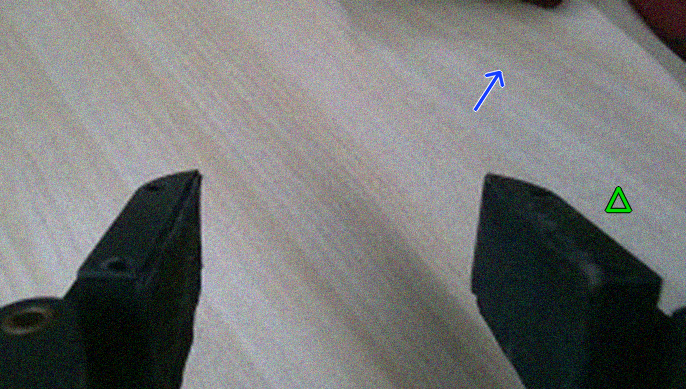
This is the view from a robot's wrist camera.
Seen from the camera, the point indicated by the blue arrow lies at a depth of 0.160 meters.
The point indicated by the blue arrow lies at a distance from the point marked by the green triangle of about 0.044 meters.
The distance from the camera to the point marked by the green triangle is 0.145 meters.
